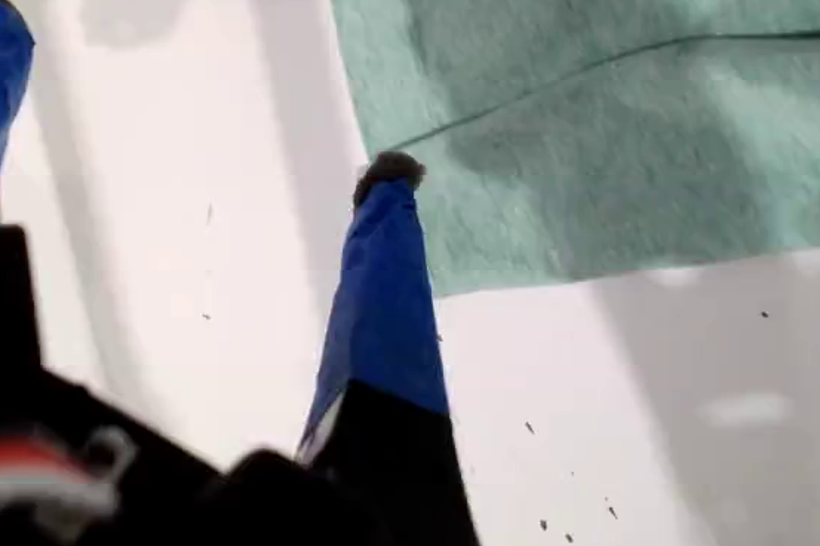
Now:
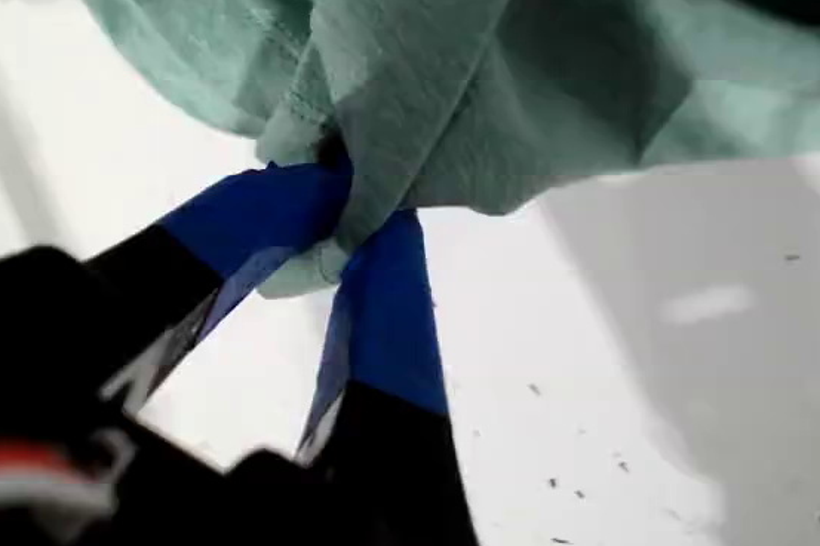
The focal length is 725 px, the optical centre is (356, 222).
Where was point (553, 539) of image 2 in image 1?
out of view
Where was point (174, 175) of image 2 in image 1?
[240, 194]
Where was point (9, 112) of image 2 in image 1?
[95, 120]
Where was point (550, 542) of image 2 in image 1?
out of view
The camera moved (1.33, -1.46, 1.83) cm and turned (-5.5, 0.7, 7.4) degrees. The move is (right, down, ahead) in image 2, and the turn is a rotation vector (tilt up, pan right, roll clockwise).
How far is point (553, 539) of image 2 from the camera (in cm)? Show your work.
Match in image 1: out of view, so can't triangulate
Depth ≈ 24.8 cm
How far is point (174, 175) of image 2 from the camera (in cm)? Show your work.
Match in image 1: (240, 194)
Lens distortion: small
With the camera's turn undone = (240, 194) rotated by (5.5, -0.7, -7.4) degrees = (223, 140)
Parallax in x = 223 - 174 = 49 px
Pixels from centre = 223 - 356 = -133 px
Depth = (focal length · move right - pixels from centre · move ahead) / parallax = (725 · 1.33 - (-133) · 1.83) / 49 = (964.25 - (-243.39)) / 49 = 1207.64 / 49 = 24.6 cm
